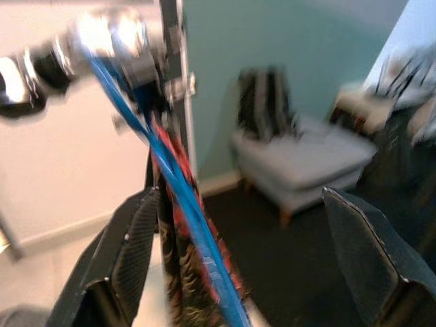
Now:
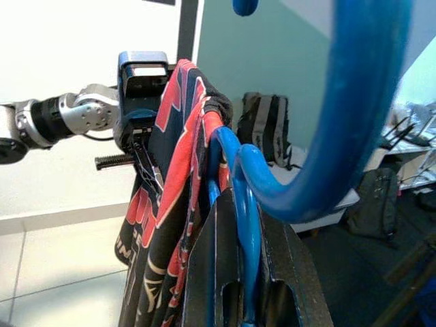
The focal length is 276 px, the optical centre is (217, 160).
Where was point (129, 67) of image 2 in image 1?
moved
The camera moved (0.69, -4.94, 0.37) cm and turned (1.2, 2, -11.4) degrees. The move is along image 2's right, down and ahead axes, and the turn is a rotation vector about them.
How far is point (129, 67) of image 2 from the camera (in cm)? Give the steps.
Same point in image 1: it moved, so can't triangulate
Estimated depth ~ 27.5 cm
